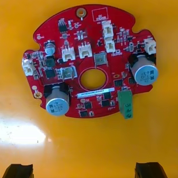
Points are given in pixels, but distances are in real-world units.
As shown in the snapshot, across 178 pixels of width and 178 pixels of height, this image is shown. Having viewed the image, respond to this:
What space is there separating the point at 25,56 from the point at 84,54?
4.0 cm

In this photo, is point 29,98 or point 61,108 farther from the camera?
point 29,98

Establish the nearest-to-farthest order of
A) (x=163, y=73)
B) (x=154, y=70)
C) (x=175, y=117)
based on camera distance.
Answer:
(x=154, y=70) < (x=163, y=73) < (x=175, y=117)

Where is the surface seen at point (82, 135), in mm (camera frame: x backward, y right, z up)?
(-199, -6, -39)

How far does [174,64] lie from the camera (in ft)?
0.561

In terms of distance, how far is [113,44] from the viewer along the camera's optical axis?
5.55 inches

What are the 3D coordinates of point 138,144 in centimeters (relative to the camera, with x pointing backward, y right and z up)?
(-20.6, 4.3, -4.8)

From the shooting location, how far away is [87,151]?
20.8 centimetres

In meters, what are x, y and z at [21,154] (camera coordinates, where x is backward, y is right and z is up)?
(-0.206, -0.060, -0.058)

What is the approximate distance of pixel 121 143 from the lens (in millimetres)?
205

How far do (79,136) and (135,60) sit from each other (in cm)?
8.7

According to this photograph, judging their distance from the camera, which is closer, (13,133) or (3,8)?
(3,8)

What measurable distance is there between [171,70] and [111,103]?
0.053 meters

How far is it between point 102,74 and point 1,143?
108 mm

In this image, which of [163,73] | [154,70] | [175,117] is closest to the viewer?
[154,70]

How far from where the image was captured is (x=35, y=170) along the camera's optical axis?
0.708 feet

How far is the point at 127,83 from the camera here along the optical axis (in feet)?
0.551

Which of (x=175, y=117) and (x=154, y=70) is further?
(x=175, y=117)

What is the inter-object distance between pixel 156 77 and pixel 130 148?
0.282 feet

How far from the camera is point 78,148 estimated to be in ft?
0.676

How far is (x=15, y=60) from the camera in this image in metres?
0.163

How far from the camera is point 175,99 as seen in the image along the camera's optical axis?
18.6 cm

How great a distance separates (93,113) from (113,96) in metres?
0.021
